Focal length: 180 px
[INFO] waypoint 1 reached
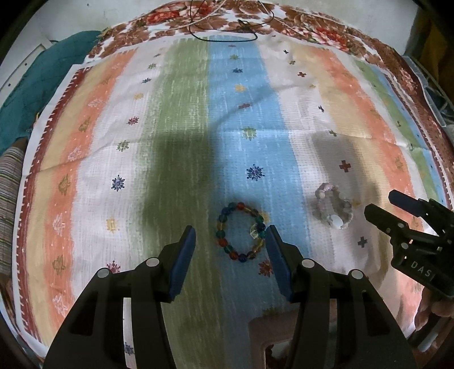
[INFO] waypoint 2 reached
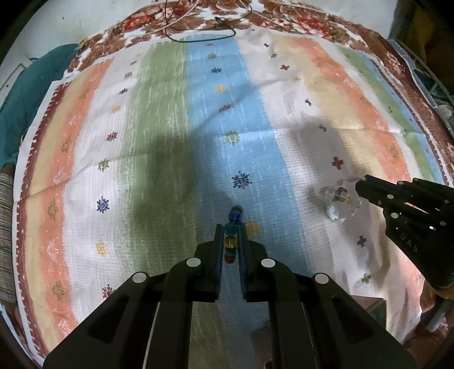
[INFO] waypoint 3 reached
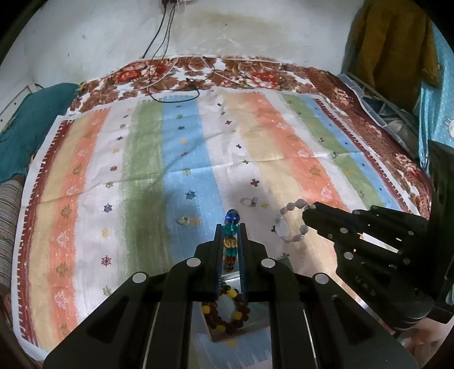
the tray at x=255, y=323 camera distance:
0.216 m
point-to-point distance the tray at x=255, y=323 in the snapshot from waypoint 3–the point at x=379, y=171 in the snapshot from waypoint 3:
0.676 m
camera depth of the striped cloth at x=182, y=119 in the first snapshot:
0.245 m
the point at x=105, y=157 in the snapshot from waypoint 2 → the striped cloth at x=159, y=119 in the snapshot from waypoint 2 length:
0.101 m
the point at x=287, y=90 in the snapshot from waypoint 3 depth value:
0.740 m
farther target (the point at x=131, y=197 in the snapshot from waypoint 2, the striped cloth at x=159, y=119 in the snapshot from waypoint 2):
the striped cloth at x=159, y=119 in the snapshot from waypoint 2
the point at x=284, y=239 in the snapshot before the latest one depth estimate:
0.183 m
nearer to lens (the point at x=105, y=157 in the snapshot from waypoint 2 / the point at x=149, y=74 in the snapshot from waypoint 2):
the point at x=105, y=157 in the snapshot from waypoint 2
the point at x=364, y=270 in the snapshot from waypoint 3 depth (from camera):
0.076 m
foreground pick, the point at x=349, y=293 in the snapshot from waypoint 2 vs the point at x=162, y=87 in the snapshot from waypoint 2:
the point at x=349, y=293 in the snapshot from waypoint 2
